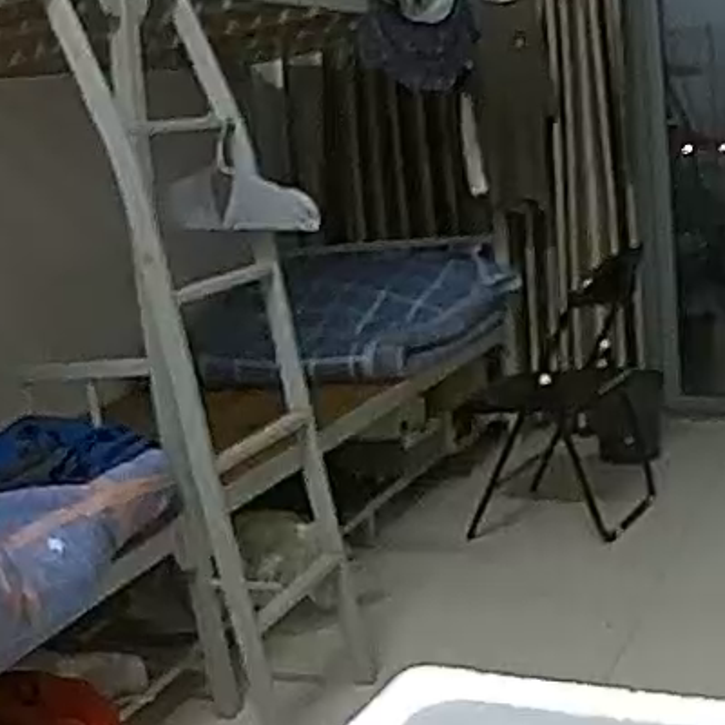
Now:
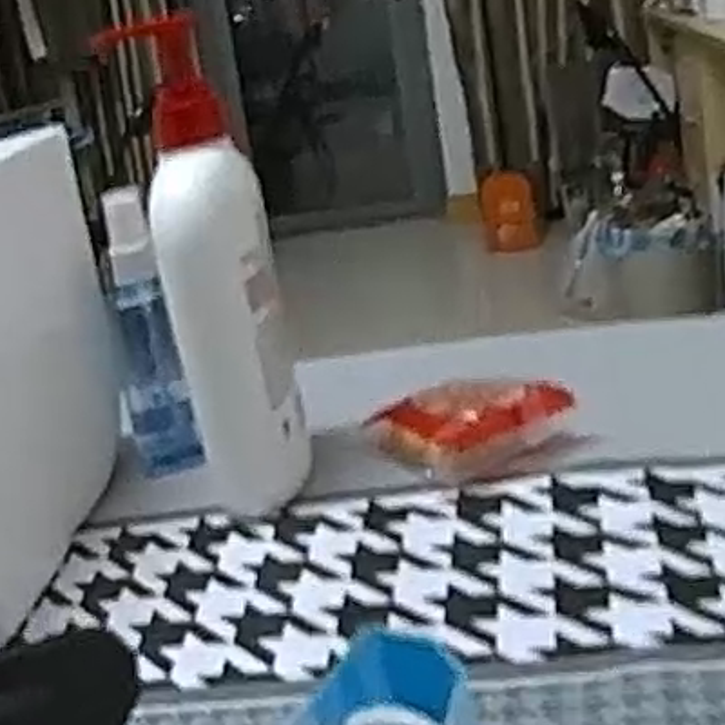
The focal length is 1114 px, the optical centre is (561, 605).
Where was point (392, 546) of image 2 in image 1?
out of view
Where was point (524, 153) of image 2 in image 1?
out of view
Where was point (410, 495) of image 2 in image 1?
out of view
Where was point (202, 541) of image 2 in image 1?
out of view
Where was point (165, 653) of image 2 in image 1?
out of view
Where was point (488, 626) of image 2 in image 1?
out of view
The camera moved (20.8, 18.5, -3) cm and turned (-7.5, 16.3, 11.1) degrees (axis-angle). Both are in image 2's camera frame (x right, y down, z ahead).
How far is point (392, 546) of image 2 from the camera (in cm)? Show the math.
Same point in image 1: out of view, so can't triangulate
Depth ≈ 39.8 cm
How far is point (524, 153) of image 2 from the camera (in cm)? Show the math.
Same point in image 1: out of view, so can't triangulate
Depth ≈ 355.5 cm
